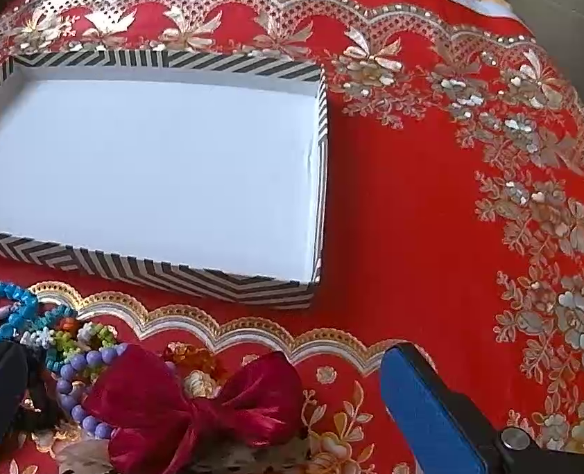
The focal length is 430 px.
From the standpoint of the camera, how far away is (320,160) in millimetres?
310

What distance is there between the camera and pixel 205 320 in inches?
10.03

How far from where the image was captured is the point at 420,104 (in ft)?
1.337

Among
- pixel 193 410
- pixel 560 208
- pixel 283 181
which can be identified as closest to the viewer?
pixel 193 410

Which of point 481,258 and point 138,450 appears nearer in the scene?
point 138,450

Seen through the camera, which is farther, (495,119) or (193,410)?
(495,119)

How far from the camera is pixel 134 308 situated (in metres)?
0.253

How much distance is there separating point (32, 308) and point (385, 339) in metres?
0.222

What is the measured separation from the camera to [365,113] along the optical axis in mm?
389

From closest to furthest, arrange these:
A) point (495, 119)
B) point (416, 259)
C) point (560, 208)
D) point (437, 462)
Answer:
point (437, 462)
point (416, 259)
point (560, 208)
point (495, 119)

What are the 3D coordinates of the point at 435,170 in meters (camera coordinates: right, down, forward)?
(0.126, -0.055, 0.355)

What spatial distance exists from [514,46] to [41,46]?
2.025 feet

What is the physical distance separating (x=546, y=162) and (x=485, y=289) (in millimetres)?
192

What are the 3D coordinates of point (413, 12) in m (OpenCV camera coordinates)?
(0.166, -0.276, 0.475)

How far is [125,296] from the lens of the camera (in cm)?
25.6

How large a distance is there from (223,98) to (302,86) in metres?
0.075

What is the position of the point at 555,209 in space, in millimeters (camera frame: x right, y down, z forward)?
(252, -23, 348)

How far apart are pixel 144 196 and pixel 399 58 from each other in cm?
33.2

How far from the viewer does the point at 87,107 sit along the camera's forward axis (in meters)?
0.356

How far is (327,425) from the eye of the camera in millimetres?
227

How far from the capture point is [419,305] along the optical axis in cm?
27.8

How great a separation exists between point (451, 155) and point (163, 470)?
1.105 feet

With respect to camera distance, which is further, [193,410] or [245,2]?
[245,2]
